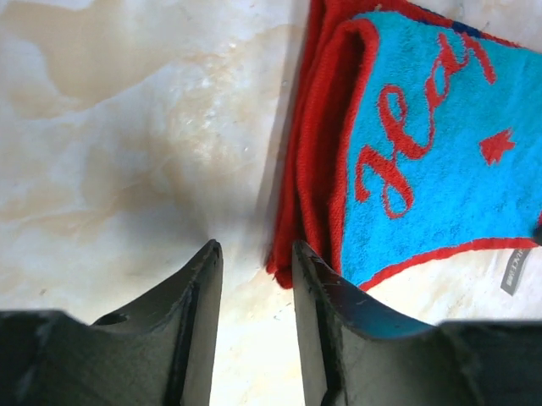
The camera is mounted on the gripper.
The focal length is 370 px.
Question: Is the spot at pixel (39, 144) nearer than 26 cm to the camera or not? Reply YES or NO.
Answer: YES

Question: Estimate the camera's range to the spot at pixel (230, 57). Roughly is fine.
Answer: 12 cm

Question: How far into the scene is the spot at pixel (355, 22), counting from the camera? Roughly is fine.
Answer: 13 cm

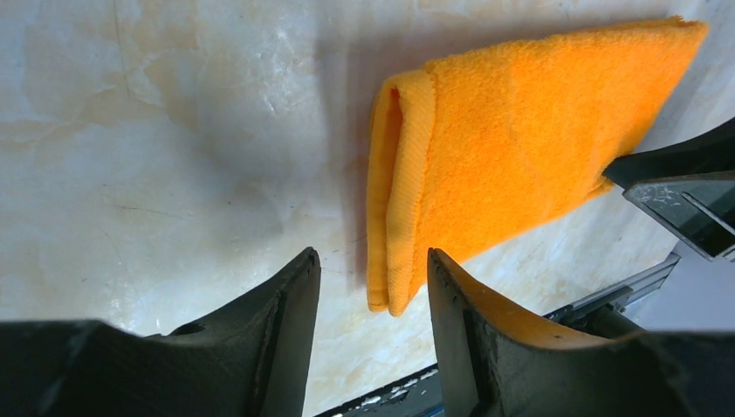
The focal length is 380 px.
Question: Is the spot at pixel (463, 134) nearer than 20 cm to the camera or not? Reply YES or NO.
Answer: YES

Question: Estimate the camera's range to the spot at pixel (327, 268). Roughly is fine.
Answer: 18 cm

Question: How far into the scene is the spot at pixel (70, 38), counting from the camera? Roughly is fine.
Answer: 9 cm

